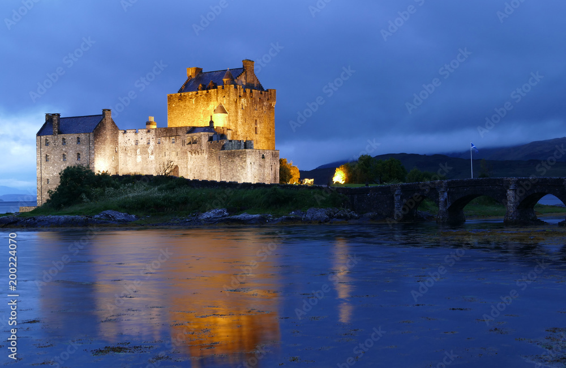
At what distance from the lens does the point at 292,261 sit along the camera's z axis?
81.0ft

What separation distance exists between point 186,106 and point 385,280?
6223 cm

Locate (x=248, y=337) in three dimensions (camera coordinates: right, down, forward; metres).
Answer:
(-0.64, 2.84, 10.85)

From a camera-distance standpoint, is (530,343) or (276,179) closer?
(530,343)

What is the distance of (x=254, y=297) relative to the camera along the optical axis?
1534 cm

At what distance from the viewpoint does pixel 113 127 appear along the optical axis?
71688 mm

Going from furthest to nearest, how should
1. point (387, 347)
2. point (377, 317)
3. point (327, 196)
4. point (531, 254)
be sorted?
point (327, 196)
point (531, 254)
point (377, 317)
point (387, 347)

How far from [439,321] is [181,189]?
51.6 meters

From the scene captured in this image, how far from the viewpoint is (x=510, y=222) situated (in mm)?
45438

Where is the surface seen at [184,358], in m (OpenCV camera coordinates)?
(-1.58, 2.81, 9.45)

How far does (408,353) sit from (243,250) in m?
20.2

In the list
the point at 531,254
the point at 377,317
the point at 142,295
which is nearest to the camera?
the point at 377,317

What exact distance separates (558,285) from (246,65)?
64022mm

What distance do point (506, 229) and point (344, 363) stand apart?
110 feet

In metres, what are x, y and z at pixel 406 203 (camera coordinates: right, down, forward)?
(11.33, 1.82, 54.12)

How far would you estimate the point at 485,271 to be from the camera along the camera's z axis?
19.7 meters

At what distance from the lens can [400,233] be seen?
130ft

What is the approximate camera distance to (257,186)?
5922 cm

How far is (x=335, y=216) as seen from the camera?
54.5m

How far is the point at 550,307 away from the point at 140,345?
9.02m

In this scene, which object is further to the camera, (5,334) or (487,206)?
(487,206)

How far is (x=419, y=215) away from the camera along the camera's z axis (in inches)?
2229

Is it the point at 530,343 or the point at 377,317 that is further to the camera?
the point at 377,317
